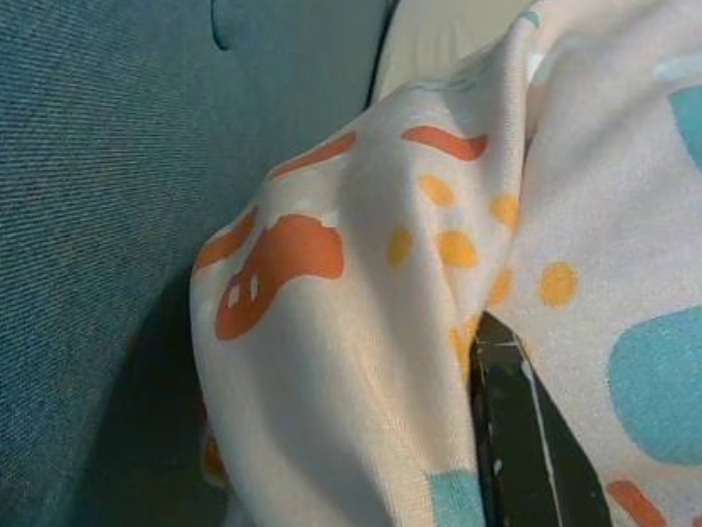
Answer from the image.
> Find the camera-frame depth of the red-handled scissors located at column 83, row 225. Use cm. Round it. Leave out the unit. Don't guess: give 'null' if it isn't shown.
null
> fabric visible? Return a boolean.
True
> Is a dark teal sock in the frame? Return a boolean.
False
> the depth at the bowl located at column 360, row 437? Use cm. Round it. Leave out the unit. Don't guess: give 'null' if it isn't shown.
null
